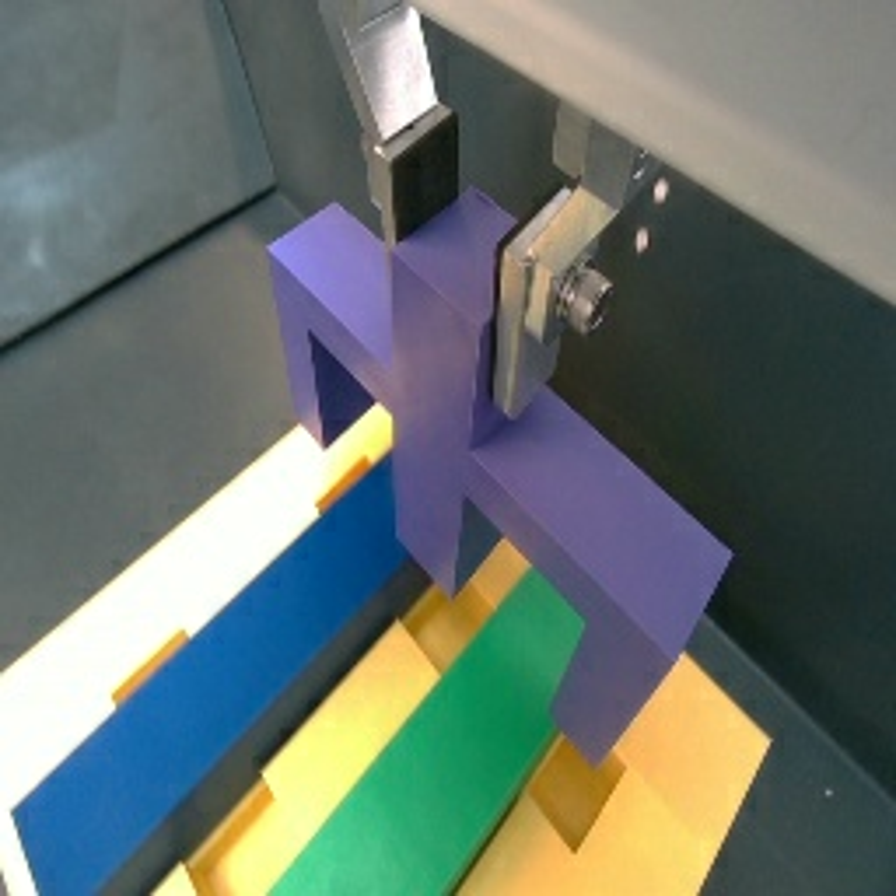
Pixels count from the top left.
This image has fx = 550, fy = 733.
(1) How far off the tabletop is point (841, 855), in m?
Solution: Relative to the tabletop, the height of point (841, 855) is 0.000 m.
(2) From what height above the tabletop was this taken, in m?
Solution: The lens's height over the tabletop is 0.271 m.
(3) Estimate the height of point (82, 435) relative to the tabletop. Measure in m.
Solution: Measured up from the tabletop, point (82, 435) is at 0.000 m.
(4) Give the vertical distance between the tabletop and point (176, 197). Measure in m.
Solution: Relative to the tabletop, the height of point (176, 197) is 0.022 m.
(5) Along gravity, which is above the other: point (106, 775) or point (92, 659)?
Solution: The one that's higher is point (106, 775).
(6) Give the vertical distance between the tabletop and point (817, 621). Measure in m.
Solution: Point (817, 621) is 0.035 m above the tabletop.
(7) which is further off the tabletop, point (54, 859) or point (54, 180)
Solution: The one that's higher is point (54, 859).
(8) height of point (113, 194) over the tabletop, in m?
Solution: Measured up from the tabletop, point (113, 194) is at 0.034 m.
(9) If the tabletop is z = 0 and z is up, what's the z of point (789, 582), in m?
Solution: Relative to the tabletop, the height of point (789, 582) is 0.039 m.
